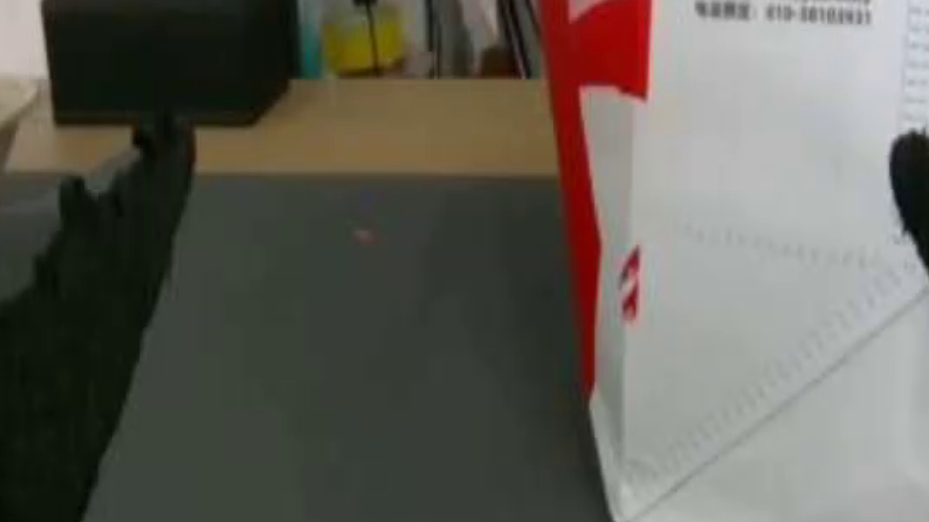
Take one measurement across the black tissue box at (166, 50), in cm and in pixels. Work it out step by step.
Actual size: about 22.4 cm
Edge pixels: (47, 50), (286, 50)
Size in pixels = 286 - 47 = 239 px
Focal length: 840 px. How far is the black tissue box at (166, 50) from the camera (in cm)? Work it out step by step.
Distance from the camera = focal length * actual size / size in pixels = 840 * 22.4 / 239 = 78.7 cm
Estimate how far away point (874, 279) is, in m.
0.29
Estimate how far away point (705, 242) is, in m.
0.31
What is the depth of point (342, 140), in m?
0.76
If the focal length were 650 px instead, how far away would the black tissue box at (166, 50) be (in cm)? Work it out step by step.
Distance from the camera = focal length * actual size / size in pixels = 650 * 22.4 / 239 = 60.9 cm
